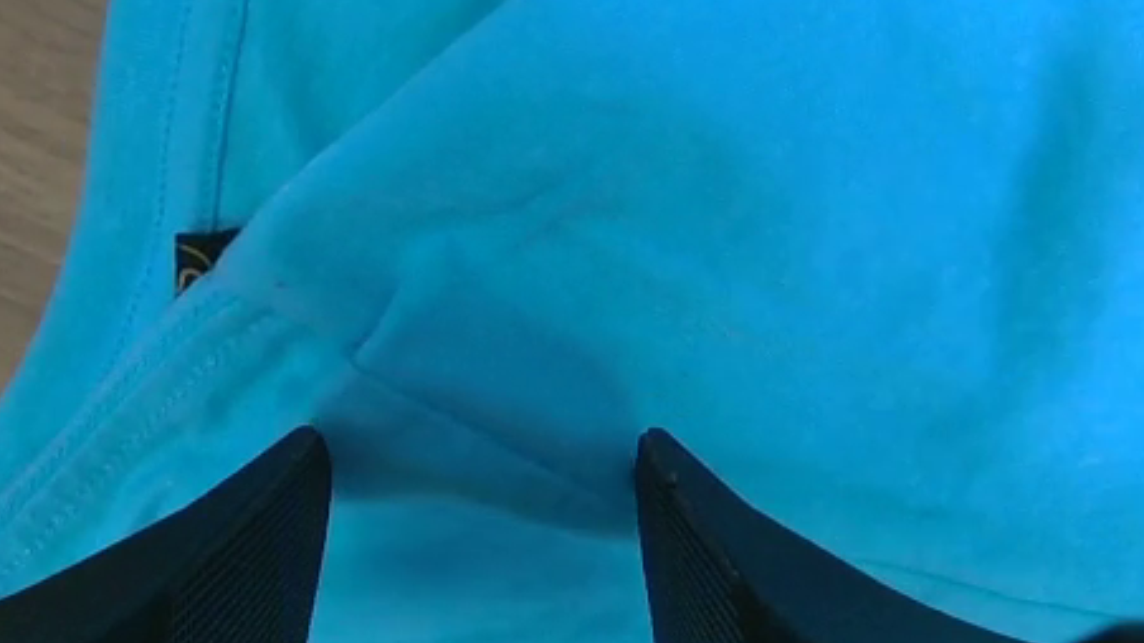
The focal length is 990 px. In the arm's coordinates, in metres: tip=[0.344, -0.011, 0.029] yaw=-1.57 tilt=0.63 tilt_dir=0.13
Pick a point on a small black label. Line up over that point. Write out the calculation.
Small black label: at (198, 251)
Going straight down, the gripper lands at: (486, 425)
Gap right in the image ≈ -0.048 m
Gap up in the image ≈ 0.027 m
Image right, in the arm's axes = (cos(yaw), sin(yaw)) = (cos(-1.57), sin(-1.57)) = (0.001, -1.000)
Image up, in the arm's axes = (-sin(yaw), cos(yaw)) = (1.000, 0.001)
Move = gap right × image right + gap up × image up = -0.048 × (0.001, -1.000) + 0.027 × (1.000, 0.001) = (0.027, 0.048) m
Target = tip + move = (0.344, -0.011) + (0.027, 0.048) = (0.371, 0.037) m
Length of the move = √(0.027² + 0.048²) = 0.055 m
Lined up already (within 0.02 m)? 0.055 ≥ 0.02, so no
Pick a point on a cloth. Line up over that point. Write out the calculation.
Cloth: at (806, 89)
Going straight down, the gripper lands at: (486, 425)
Gap right in the image ≈ 0.048 m
Gap up in the image ≈ 0.053 m
Image right, in the arm's axes = (cos(yaw), sin(yaw)) = (cos(-1.57), sin(-1.57)) = (0.001, -1.000)
Image up, in the arm's axes = (-sin(yaw), cos(yaw)) = (1.000, 0.001)
Move = gap right × image right + gap up × image up = 0.048 × (0.001, -1.000) + 0.053 × (1.000, 0.001) = (0.053, -0.048) m
Target = tip + move = (0.344, -0.011) + (0.053, -0.048) = (0.397, -0.059) m
Length of the move = √(0.053² + (-0.048)²) = 0.072 m
Lined up already (within 0.02 m)? 0.072 ≥ 0.02, so no
